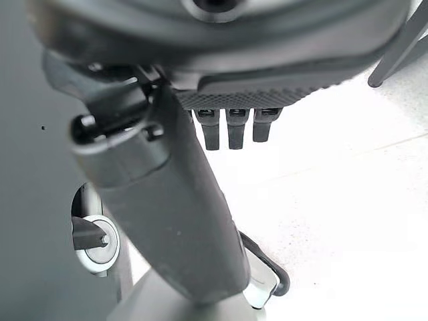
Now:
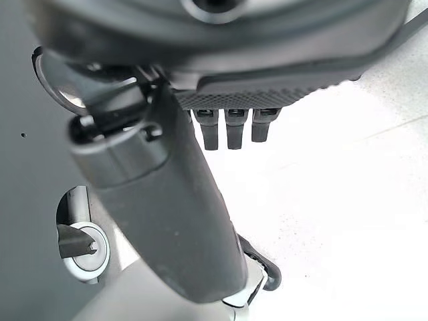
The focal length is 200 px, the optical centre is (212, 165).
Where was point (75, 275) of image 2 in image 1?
[86, 267]
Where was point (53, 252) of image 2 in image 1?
[66, 244]
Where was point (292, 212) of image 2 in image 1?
[304, 219]
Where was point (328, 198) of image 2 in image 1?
[341, 207]
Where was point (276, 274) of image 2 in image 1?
[285, 280]
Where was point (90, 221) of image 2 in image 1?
[102, 214]
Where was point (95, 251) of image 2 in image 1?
[106, 244]
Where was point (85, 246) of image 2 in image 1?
[97, 239]
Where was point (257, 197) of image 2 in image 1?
[269, 201]
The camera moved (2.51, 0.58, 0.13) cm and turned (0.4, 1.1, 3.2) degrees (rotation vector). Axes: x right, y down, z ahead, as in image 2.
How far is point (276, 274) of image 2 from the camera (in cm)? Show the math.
In image 1: (285, 280)
Lens distortion: small
Without the rotation = (285, 280) rotated by (-0.4, -1.1, -3.2) degrees = (287, 277)
Parallax in x = 287 - 276 = 11 px
Pixels from centre = 287 - 212 = 75 px
Depth = (focal length × move right - pixels from centre × move ahead) / parallax = (200 × 2.51 - 75 × 0.13) / 11 = (502 - 9.75) / 11 = 492.25 / 11 = 44.8 cm
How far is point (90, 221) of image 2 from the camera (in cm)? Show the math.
In image 1: (102, 214)
Lens distortion: small
Without the rotation = (102, 214) rotated by (-0.4, -1.1, -3.2) degrees = (100, 222)
Parallax in x = 100 - 90 = 10 px
Pixels from centre = 100 - 212 = -112 px
Depth = (focal length × move right - pixels from centre × move ahead) / parallax = (200 × 2.51 - (-112) × 0.13) / 10 = (502 - (-14.56)) / 10 = 516.56 / 10 = 51.7 cm
